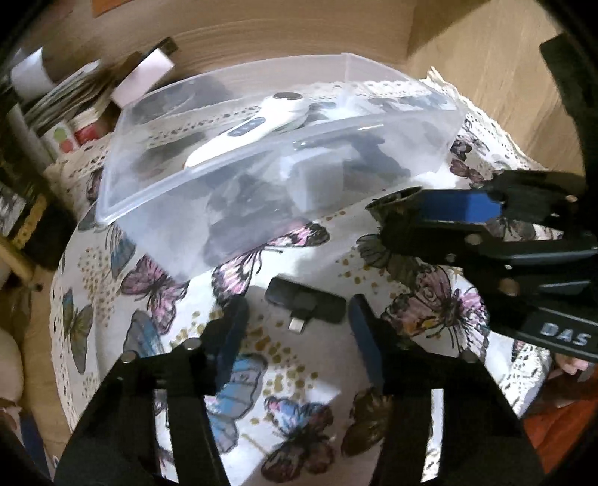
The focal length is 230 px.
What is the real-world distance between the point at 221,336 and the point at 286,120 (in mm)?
184

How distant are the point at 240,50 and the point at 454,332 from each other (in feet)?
1.275

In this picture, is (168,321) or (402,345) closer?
(402,345)

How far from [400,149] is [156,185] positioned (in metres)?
0.145

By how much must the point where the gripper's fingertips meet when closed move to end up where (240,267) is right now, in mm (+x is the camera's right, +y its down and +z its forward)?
(-35, -19, 2)

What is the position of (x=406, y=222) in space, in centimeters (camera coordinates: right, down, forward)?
(5.2, -0.9, 10.1)

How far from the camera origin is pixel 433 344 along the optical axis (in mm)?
110

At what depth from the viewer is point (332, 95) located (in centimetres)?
26.6

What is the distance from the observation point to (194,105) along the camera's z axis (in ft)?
0.616

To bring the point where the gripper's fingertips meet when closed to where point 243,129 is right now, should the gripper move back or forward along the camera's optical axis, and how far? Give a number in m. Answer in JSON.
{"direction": "forward", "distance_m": 0.038}

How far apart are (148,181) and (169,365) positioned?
0.176 metres

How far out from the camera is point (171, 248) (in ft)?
0.326

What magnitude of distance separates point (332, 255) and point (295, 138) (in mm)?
77

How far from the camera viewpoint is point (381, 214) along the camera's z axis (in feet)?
0.371

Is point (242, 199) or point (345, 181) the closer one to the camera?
point (242, 199)

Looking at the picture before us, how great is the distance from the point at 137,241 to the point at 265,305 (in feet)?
0.245

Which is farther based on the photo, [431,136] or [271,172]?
[431,136]

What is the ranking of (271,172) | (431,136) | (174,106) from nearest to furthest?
1. (271,172)
2. (431,136)
3. (174,106)

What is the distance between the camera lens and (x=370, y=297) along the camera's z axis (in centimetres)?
12.8

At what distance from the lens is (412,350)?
2.78 inches

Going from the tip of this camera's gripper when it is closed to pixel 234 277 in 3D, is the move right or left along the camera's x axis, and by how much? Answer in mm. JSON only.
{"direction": "left", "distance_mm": 37}

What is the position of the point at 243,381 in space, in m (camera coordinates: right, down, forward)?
(-0.029, 0.072, 0.100)

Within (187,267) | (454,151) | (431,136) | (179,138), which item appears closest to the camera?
(187,267)

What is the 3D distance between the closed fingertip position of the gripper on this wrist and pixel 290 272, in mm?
18

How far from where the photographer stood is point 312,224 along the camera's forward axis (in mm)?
152

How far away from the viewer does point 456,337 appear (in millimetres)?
111

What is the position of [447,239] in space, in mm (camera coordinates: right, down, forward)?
(61, -1, 80)
